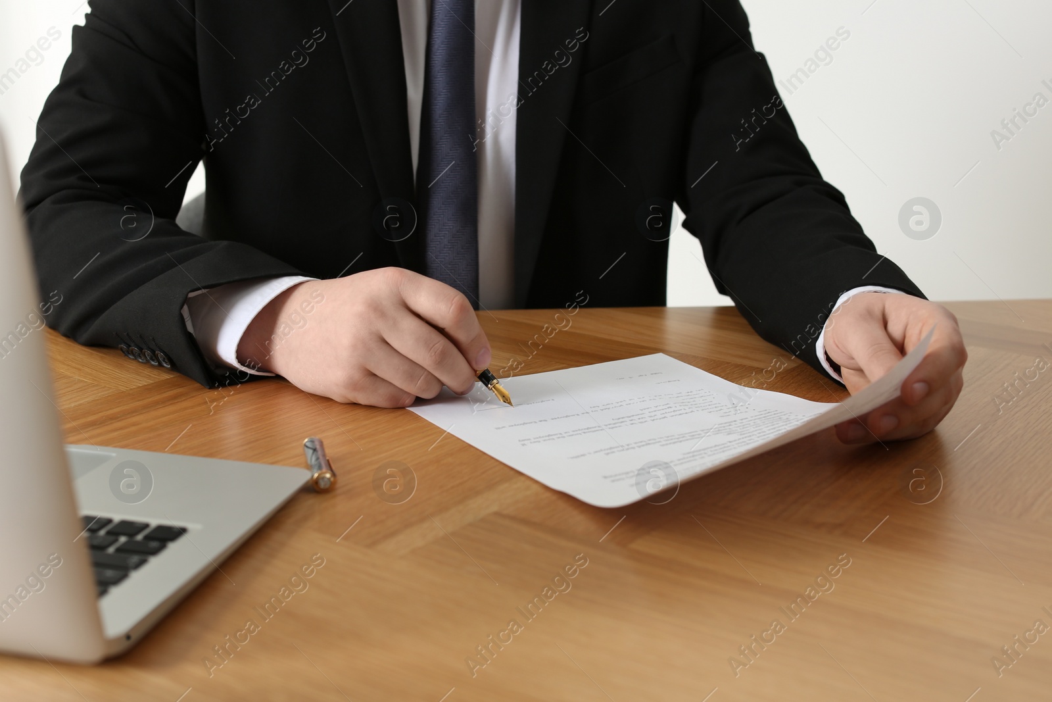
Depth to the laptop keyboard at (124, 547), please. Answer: 38.3 cm
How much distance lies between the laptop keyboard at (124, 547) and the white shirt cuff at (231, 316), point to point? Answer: 25.9 cm
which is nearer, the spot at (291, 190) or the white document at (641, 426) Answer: the white document at (641, 426)
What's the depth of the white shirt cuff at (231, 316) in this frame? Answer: 62.2 cm
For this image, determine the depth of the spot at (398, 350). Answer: 56.3 cm
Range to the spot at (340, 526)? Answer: 44.0 cm
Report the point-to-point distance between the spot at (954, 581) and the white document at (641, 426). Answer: 17.6 cm
